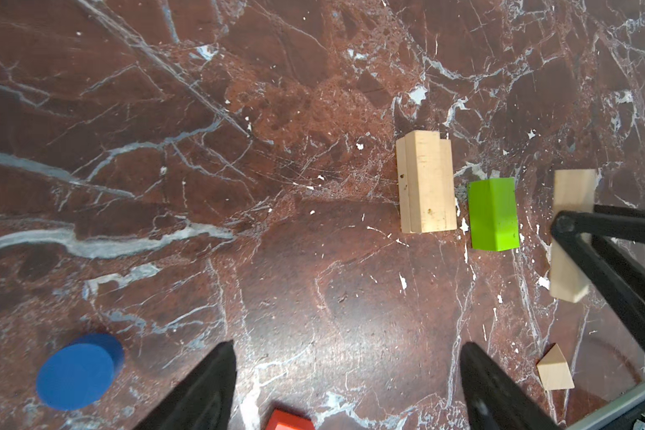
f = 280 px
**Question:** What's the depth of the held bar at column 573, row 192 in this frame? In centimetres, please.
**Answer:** about 17.2 centimetres

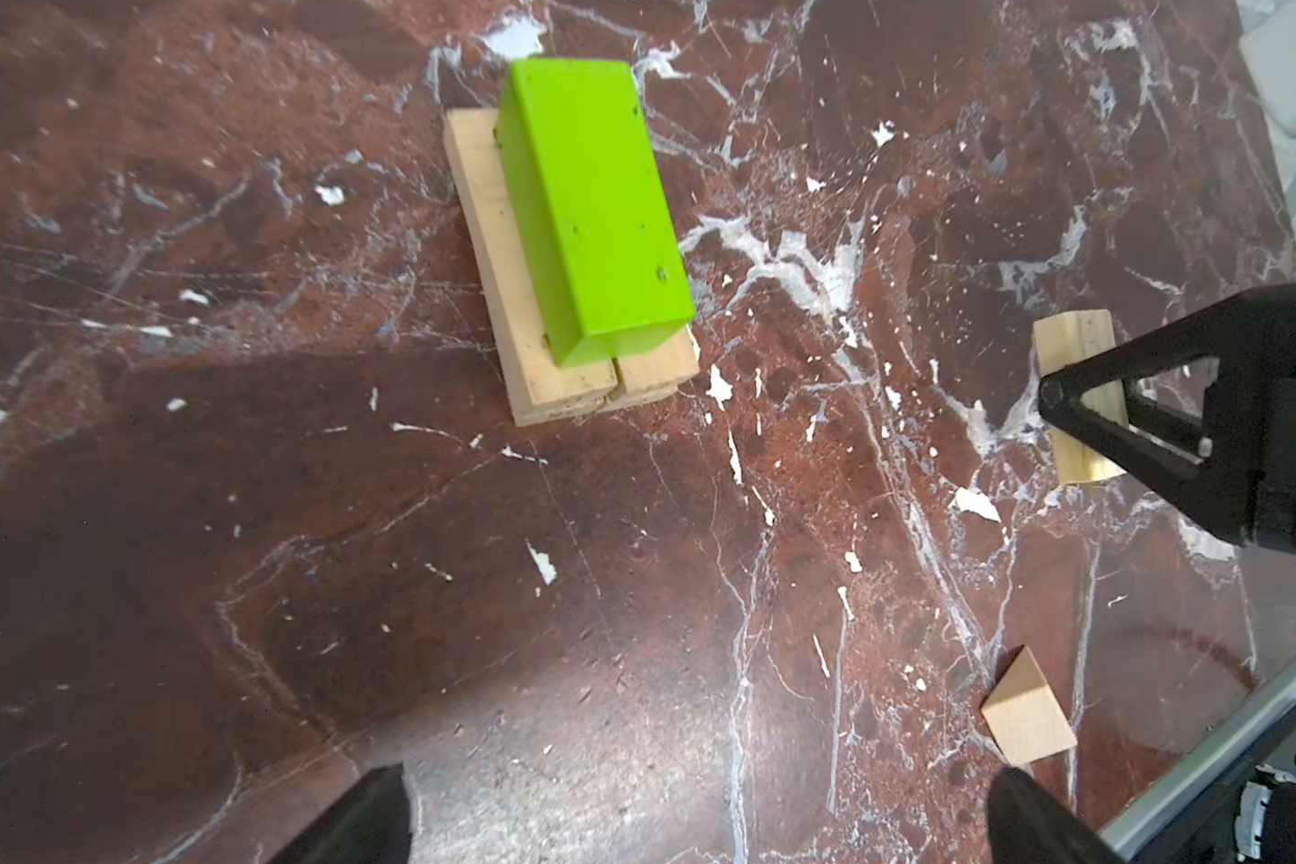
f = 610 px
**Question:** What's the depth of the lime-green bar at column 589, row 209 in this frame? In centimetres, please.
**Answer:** about 13.9 centimetres

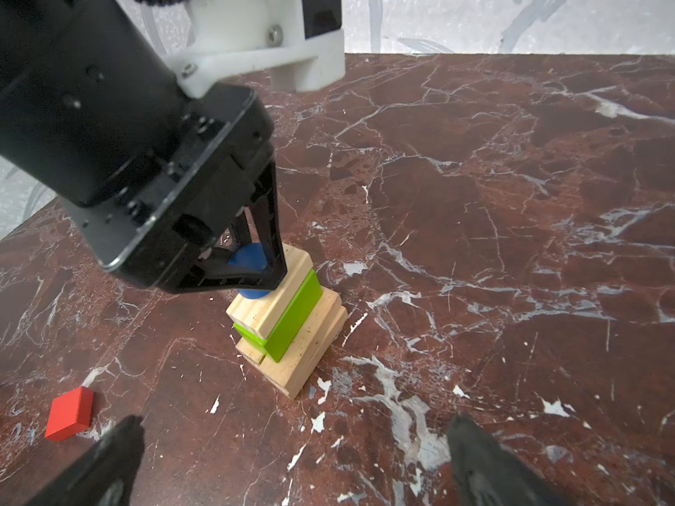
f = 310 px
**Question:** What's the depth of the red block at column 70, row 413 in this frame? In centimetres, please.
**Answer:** about 25.7 centimetres

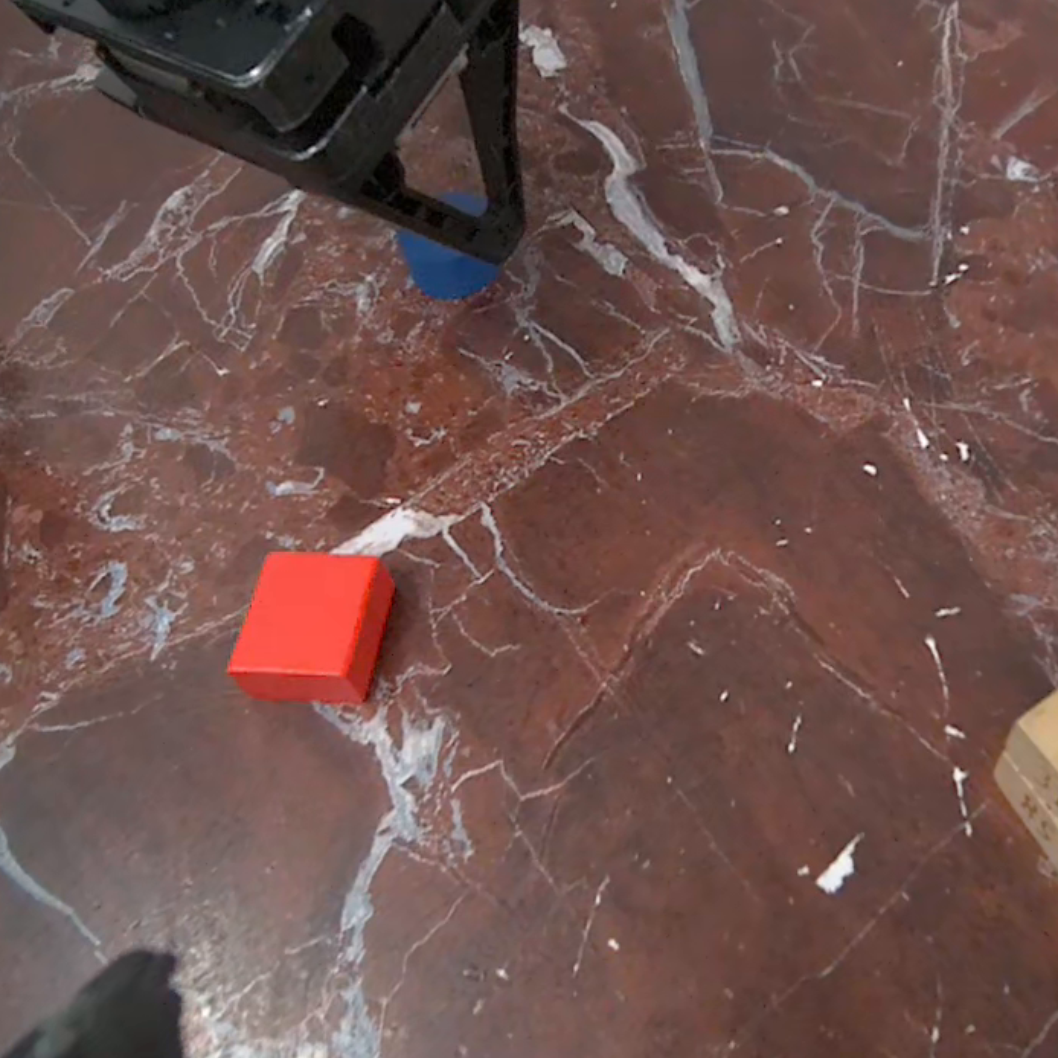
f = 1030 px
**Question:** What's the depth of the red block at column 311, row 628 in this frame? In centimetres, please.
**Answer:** about 24.6 centimetres

